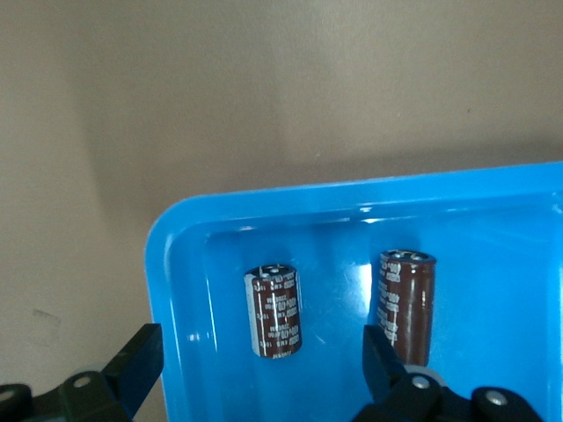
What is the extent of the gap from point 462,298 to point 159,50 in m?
0.235

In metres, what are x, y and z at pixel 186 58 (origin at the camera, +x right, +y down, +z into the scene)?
(-0.058, -0.092, 0.200)

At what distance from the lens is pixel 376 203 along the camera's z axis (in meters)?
0.172

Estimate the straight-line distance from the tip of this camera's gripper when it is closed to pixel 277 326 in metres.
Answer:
0.020

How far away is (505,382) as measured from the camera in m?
0.210

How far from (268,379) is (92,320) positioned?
123 millimetres

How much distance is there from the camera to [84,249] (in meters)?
0.219

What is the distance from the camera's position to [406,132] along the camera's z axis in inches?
7.77

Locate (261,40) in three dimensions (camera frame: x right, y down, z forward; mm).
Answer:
(-13, -101, 196)

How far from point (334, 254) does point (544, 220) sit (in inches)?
4.86

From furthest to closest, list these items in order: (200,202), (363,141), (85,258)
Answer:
(85,258)
(363,141)
(200,202)

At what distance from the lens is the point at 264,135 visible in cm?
20.3

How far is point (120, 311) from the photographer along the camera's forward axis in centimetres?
22.3

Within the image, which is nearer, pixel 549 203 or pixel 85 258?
pixel 549 203

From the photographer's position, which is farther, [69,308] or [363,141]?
[69,308]

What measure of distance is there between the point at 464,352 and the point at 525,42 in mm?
183

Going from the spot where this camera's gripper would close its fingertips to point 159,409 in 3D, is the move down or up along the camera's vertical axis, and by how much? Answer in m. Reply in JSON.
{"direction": "down", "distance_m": 0.070}

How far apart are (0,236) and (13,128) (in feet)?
0.231

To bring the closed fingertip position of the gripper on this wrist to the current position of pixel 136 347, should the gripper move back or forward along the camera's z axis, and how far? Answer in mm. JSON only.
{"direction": "back", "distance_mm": 37}

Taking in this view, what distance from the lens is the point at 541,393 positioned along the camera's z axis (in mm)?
210

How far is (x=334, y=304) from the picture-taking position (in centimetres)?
21.1

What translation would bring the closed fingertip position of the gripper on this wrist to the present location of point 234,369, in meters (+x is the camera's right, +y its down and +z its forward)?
(-0.022, 0.038, 0.055)

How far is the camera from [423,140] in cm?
19.7

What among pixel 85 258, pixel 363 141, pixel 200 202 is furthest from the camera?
pixel 85 258

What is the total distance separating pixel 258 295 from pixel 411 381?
0.095 m

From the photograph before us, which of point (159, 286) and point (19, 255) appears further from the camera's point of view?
point (19, 255)

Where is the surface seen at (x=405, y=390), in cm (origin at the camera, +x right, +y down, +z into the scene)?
(3.6, 5.3, 10.1)
